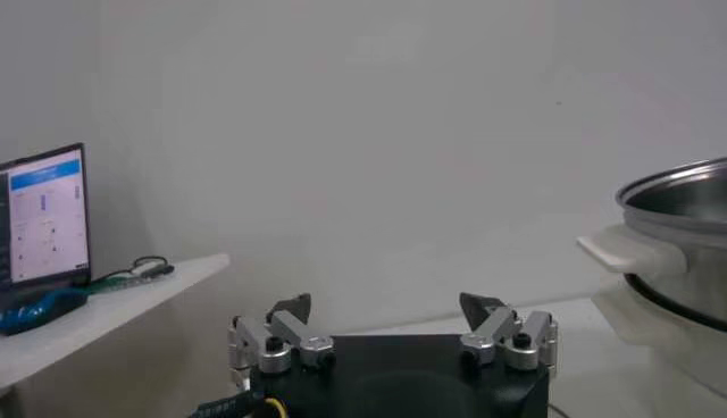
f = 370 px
**What distance is the screen near (46, 216) from the camera at?**
27.1 inches

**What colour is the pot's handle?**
The pot's handle is white.

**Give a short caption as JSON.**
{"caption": "A robot gripper between a laptop and a large pot"}

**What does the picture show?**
A robot gripper with two open fingers faces a plain wall, with an open laptop on the left and part of a large pot on the right.

**How much larger is the depth of the point at (113, 364) than that of the point at (278, 131)?**
6.3 inches

